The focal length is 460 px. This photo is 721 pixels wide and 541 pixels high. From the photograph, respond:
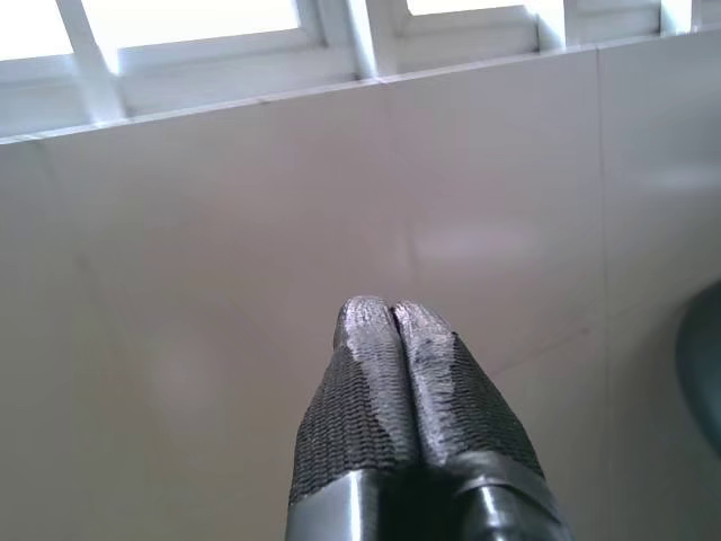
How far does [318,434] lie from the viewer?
0.206ft

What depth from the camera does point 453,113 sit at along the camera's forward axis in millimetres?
314

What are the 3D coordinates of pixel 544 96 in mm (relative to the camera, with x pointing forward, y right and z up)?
(347, 138, 132)

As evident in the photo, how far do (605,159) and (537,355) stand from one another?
17.8 centimetres

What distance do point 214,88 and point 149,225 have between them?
12.8cm

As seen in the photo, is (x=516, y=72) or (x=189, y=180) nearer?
(x=189, y=180)

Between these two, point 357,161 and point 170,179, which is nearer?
point 170,179

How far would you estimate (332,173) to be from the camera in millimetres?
283

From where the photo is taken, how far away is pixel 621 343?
0.444 metres

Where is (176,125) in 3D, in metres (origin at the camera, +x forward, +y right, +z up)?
(0.241, -0.099, 0.076)

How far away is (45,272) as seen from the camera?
226 mm

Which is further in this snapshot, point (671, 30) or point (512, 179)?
point (671, 30)

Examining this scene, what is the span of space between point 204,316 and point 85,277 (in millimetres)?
64

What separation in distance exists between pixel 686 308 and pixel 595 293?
14.6 cm

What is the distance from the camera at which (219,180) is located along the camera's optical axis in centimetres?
25.5

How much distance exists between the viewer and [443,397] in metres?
0.064

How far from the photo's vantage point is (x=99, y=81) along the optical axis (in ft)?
0.946
